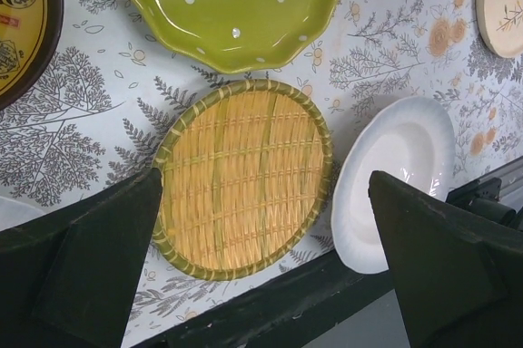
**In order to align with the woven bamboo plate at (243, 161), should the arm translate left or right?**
Left.

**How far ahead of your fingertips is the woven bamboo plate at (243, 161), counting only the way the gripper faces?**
About 0.096 metres along the axis.

